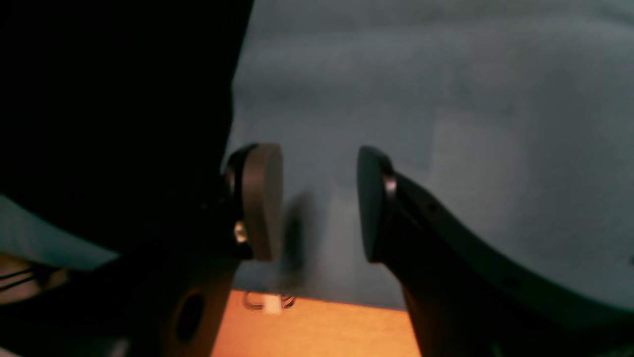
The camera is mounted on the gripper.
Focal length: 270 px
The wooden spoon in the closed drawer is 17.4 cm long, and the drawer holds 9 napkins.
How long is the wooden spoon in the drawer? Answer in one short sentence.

The wooden spoon is 17.4 cm long.

Compute the norm of the vector from the point at (235, 114) to the point seen at (114, 108). (Unit: cm) Roughly is fine. Say it as you would aloud.

nine centimetres

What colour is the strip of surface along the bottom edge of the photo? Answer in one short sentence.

The strip of surface is orange.

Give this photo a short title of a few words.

Open gripper above grey cloth

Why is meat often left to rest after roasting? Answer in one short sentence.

Resting helps the meat keep its juices when it's cut.

Give me the depth of the point seen at (114, 108). (Unit: cm) Roughly is fine. Say it as you would aloud.

nineteen centimetres

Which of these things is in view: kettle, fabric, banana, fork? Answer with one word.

Fabric

